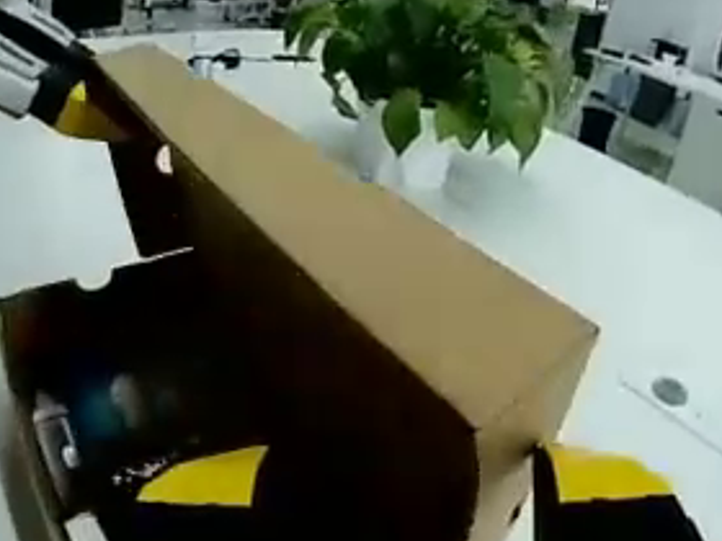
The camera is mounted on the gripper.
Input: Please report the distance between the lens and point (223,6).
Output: 486.6 centimetres
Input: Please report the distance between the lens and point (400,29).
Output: 56.8 centimetres
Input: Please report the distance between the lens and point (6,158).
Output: 66.6 centimetres
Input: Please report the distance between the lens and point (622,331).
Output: 51.8 centimetres
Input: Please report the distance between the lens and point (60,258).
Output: 49.7 centimetres
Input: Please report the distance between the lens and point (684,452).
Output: 37.8 centimetres
